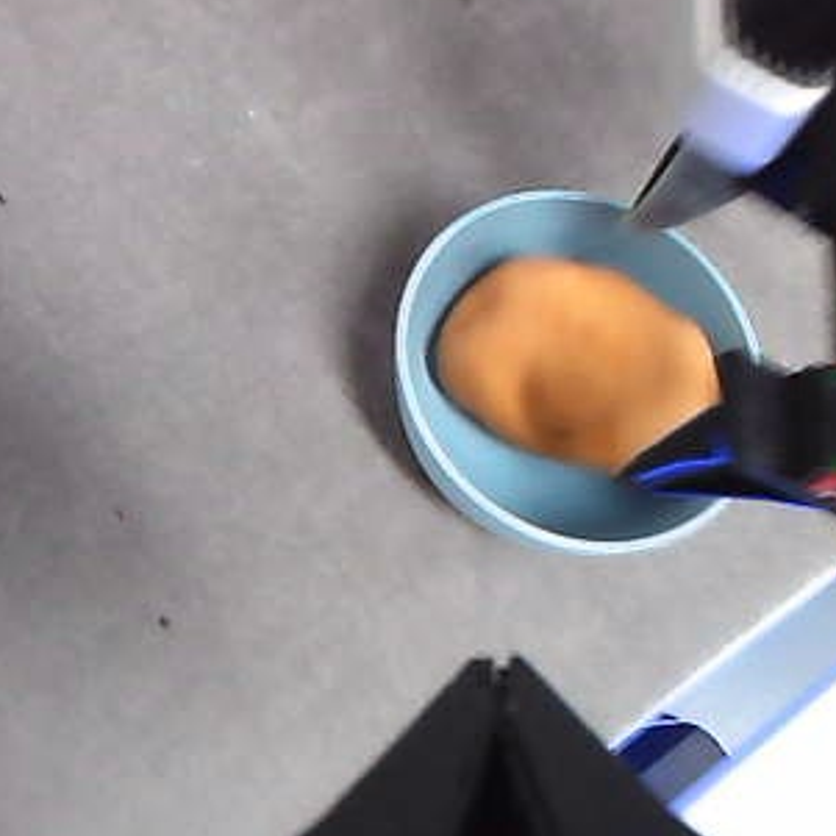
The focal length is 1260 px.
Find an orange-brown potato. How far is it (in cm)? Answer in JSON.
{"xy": [565, 354], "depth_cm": 39.5}
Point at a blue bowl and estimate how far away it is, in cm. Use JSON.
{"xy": [545, 501], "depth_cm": 41.6}
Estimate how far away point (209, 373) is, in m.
0.41
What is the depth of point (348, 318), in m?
0.43
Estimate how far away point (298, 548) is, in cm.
39.7
